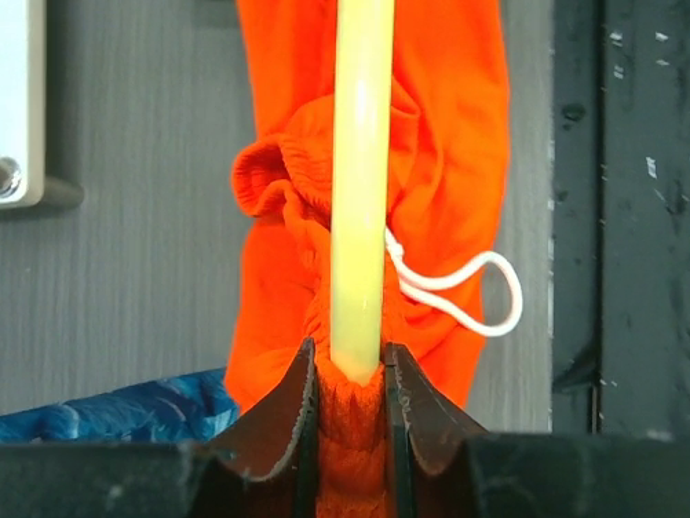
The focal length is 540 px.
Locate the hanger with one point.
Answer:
[362,161]

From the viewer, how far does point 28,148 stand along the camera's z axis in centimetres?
41.5

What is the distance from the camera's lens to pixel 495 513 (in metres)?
0.04

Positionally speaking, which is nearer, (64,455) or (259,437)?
(64,455)

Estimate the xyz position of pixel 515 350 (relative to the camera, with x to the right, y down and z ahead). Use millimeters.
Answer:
(119, 64, 367)

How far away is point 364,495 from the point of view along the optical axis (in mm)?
120

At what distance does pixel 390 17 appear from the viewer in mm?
108

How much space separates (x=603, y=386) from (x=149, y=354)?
34.5cm

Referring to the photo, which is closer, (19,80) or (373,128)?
(373,128)

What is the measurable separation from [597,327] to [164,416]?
290mm

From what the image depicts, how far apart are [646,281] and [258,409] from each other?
33.3 cm

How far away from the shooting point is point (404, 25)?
1.142 ft

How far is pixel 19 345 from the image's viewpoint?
0.48 meters

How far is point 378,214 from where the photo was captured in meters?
0.11

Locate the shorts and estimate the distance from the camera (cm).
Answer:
(460, 120), 34.9 cm

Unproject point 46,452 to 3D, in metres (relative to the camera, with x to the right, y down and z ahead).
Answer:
(-0.019, 0.012, 0.034)

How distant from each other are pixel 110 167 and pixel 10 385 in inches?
8.30

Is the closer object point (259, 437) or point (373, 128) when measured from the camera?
point (259, 437)

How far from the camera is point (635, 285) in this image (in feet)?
1.15
